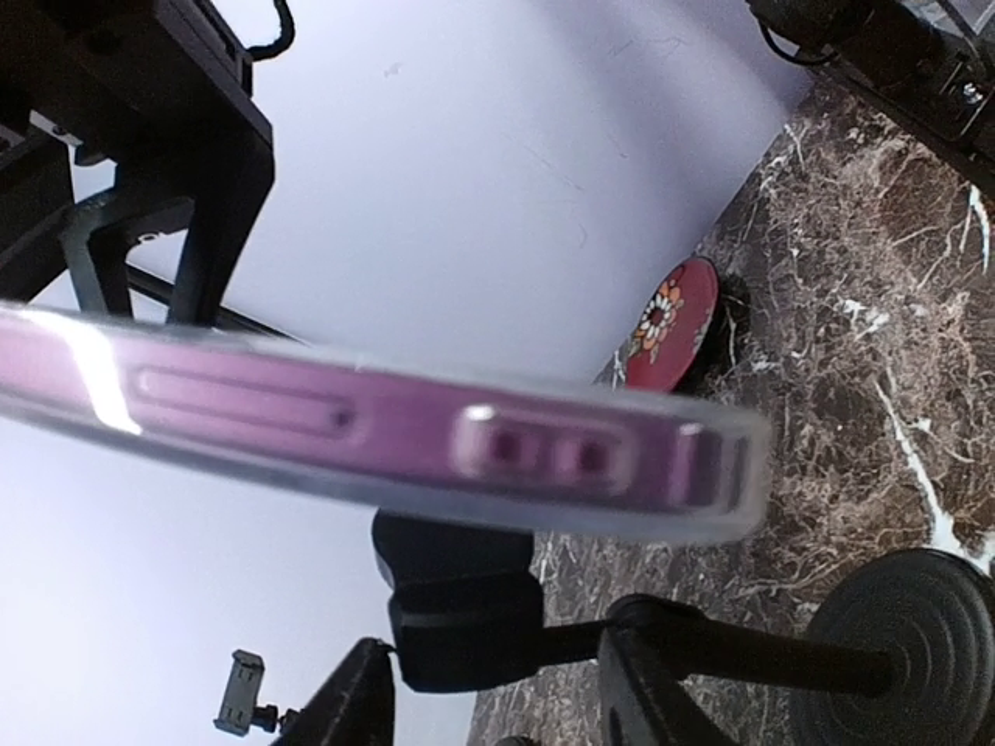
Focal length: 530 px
L/R offset from the fingertips to the phone stand near (893,664)	Right: 0.160 metres
the phone stand near (893,664) forward offset from the fingertips along the tool axis	0.026 metres
tool-frame up/down offset to the phone stand near (893,664)	Down: 0.078 metres
